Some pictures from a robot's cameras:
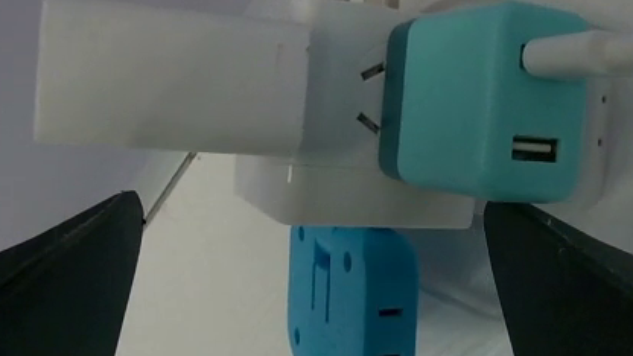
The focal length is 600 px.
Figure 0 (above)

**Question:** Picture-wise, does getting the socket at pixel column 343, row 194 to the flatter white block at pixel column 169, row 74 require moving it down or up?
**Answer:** up

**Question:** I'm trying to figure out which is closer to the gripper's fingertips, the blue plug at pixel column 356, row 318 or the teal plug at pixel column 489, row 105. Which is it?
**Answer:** blue plug

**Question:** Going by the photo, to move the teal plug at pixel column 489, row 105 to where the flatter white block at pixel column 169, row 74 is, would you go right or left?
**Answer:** left

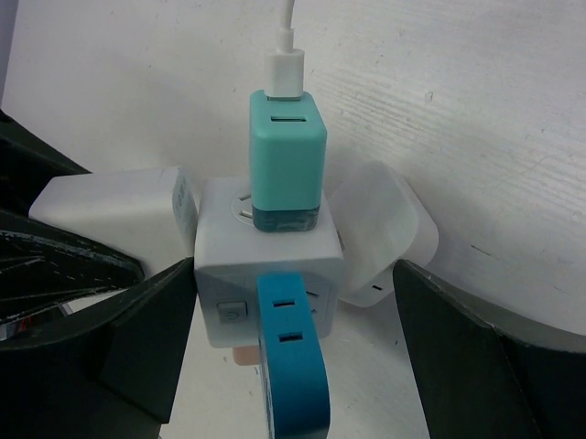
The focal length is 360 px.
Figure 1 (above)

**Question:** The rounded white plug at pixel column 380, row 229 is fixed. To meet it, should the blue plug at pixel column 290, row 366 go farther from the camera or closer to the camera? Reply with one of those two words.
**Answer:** farther

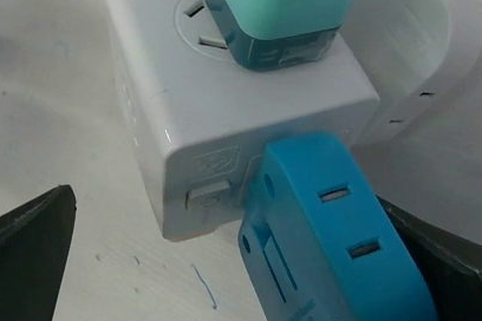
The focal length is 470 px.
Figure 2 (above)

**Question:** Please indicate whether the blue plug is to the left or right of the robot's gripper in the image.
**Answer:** right

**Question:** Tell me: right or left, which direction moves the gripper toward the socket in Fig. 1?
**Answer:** left

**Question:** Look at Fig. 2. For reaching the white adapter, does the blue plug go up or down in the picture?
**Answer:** up

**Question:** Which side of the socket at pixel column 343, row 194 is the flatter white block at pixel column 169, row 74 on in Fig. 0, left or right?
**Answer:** left

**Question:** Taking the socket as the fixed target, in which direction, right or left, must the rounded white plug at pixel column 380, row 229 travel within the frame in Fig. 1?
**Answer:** left

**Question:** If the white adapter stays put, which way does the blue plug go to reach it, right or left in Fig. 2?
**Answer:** left

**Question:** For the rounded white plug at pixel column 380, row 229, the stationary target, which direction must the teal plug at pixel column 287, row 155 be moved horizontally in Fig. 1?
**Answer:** right

